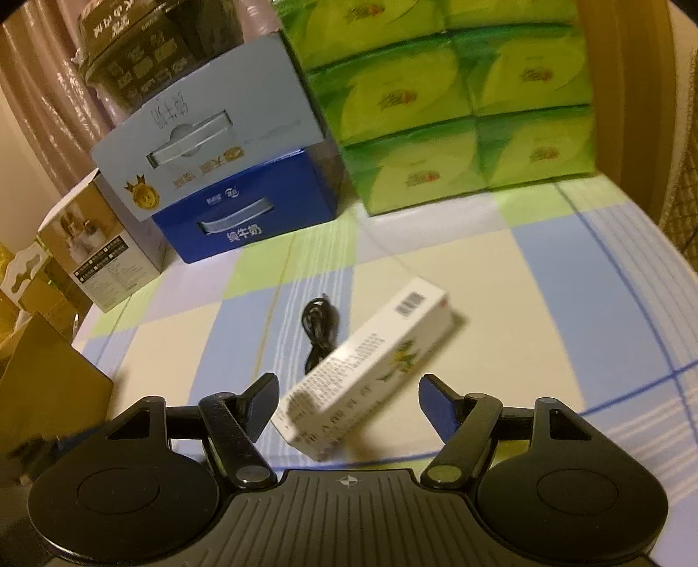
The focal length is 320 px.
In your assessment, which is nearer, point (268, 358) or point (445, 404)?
point (445, 404)

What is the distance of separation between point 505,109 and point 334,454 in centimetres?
31.1

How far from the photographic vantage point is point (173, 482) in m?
0.049

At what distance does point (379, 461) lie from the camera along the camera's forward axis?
174 millimetres

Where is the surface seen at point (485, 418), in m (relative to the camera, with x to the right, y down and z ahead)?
(0.037, 0.032, 0.079)

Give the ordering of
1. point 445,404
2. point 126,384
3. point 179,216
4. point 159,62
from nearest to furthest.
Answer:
1. point 445,404
2. point 159,62
3. point 126,384
4. point 179,216

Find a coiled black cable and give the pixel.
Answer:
(320, 324)

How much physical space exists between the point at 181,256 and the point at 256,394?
0.368 m

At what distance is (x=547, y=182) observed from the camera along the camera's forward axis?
281mm

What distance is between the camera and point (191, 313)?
1.100 ft

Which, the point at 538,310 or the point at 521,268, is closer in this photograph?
the point at 538,310

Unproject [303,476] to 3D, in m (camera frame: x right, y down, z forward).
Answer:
(-0.009, 0.034, 0.057)

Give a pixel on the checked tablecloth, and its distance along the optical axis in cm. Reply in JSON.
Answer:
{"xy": [545, 283], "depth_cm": 21.0}

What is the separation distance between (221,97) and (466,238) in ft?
0.878

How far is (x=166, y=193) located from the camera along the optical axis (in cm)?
33.2

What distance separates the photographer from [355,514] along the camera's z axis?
47mm

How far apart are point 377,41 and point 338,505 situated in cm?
29.7

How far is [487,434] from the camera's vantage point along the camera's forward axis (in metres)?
0.071

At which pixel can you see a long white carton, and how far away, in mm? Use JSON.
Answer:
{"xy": [366, 370], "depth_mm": 172}

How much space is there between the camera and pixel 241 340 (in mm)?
279
